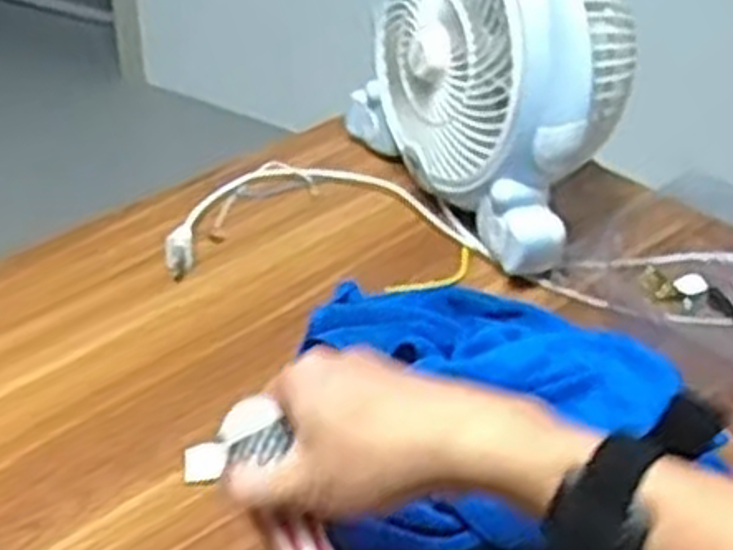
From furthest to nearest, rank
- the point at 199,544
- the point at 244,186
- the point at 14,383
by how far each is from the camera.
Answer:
the point at 244,186 > the point at 14,383 > the point at 199,544

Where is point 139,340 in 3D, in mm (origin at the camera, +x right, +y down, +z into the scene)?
(-146, 42, 744)

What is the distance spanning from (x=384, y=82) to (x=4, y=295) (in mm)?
339

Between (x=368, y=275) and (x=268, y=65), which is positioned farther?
(x=268, y=65)

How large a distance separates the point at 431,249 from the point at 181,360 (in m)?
0.217

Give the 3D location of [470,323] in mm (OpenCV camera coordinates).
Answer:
(63, 29, 705)

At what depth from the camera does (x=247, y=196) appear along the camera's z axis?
90.0 cm

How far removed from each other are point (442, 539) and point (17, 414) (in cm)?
26.4

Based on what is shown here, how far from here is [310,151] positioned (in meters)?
0.989

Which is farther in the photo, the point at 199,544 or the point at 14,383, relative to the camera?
the point at 14,383

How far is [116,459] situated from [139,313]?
0.135m

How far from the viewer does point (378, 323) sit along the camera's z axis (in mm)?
714

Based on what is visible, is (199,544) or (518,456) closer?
(518,456)

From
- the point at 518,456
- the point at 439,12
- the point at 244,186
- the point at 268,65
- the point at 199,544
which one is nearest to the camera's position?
the point at 518,456

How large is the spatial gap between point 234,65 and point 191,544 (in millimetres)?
2033

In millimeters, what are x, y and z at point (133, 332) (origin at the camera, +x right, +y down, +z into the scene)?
(-152, 37, 753)

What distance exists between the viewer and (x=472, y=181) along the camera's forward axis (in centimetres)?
82.5

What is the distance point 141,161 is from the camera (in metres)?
2.506

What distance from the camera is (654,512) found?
41.3 cm

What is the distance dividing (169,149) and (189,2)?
1.105 feet

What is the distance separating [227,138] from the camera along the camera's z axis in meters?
2.534

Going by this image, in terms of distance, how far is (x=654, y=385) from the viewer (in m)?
0.639

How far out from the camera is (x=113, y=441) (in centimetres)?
67.1
